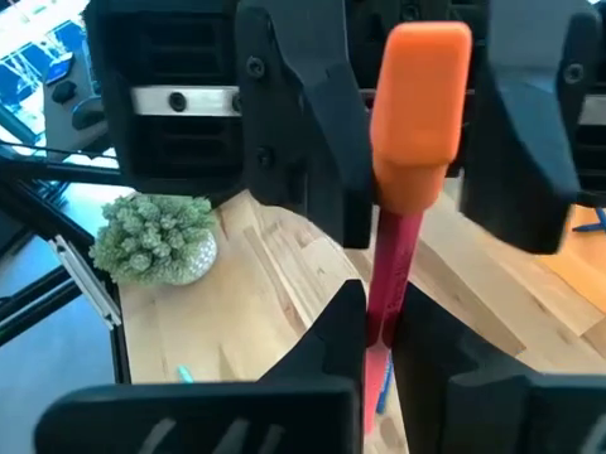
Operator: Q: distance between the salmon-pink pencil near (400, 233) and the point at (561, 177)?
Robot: 3.6cm
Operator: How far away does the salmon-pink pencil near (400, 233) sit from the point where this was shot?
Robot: 7.6cm
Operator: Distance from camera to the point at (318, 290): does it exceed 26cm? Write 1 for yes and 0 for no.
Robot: 1
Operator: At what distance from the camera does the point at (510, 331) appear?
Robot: 39.0cm
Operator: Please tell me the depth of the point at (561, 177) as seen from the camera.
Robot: 7.8cm
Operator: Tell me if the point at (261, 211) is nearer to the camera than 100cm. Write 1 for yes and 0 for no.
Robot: 1
